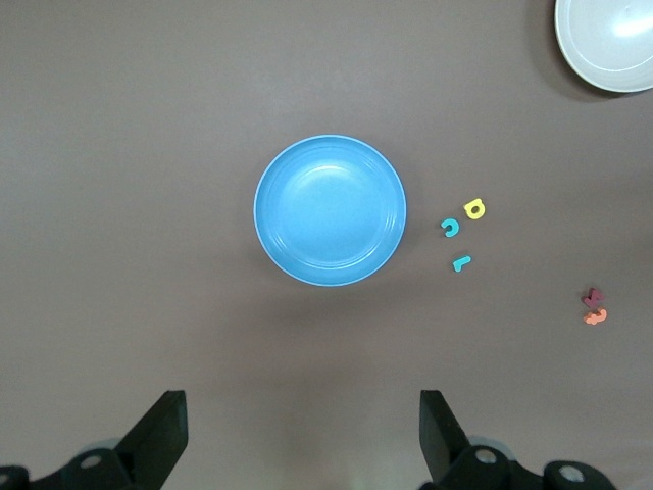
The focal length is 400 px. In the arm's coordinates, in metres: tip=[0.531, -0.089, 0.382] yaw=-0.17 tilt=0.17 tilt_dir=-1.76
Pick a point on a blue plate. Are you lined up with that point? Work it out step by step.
Blue plate: at (331, 210)
Going straight down, the gripper lands at: (322, 222)
Offset right in the image ~ 0.012 m
Offset up in the image ~ 0.015 m
Image right, in the arm's axes = (cos(yaw), sin(yaw)) = (cos(-0.17), sin(-0.17)) = (0.986, -0.169)
Image up, in the arm's axes = (-sin(yaw), cos(yaw)) = (0.169, 0.986)
Move = offset right * image right + offset up * image up = 0.012 * (0.986, -0.169) + 0.015 * (0.169, 0.986) = (0.014, 0.013) m
New position = tip + move = (0.531, -0.089) + (0.014, 0.013) = (0.545, -0.076) m
Length of the move = sqrt(0.014**2 + 0.013**2) = 0.019 m
Lined up (within 0.02 m)? 0.019 < 0.02, so yes
